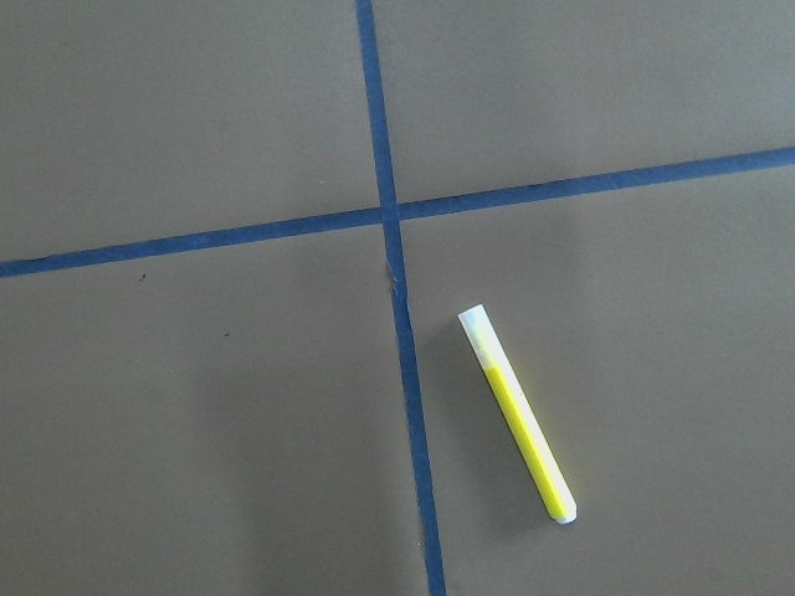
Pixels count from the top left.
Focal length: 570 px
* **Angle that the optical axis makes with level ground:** 85 deg
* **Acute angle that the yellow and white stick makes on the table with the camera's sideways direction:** 65 deg
